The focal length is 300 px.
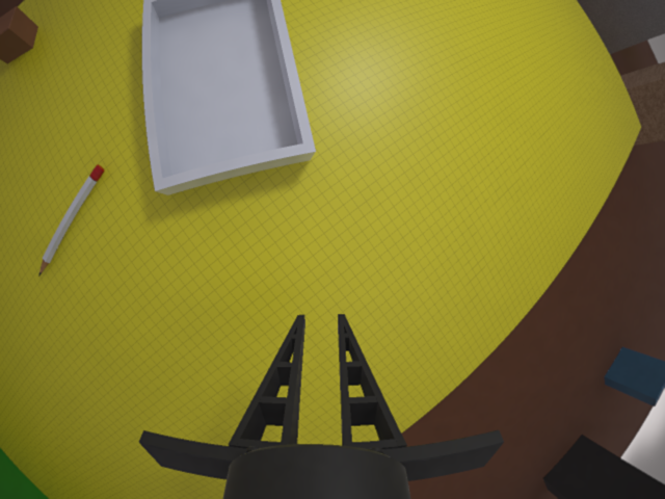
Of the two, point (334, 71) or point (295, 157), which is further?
point (334, 71)

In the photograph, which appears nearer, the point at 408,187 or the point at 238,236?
the point at 238,236

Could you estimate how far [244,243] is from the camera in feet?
0.762

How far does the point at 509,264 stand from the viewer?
0.949 feet

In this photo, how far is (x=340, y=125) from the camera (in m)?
0.241

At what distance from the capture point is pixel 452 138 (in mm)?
264

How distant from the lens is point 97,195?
0.201m

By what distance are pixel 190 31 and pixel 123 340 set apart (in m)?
0.283

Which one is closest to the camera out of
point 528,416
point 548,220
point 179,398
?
point 179,398

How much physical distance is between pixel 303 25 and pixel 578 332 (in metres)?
1.734

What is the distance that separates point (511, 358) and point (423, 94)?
120.8 centimetres

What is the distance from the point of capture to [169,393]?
0.226m

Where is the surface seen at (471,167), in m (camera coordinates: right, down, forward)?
(0.137, -0.081, 0.270)

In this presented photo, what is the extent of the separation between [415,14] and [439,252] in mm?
256

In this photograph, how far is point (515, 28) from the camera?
0.278 m

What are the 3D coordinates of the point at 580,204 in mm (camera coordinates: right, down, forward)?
(340, -62, 315)

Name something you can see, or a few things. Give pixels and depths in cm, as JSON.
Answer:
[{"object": "tray", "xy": [219, 92], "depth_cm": 21.5}, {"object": "pencil", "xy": [71, 215], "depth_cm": 19.0}]

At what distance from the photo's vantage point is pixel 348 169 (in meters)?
0.245
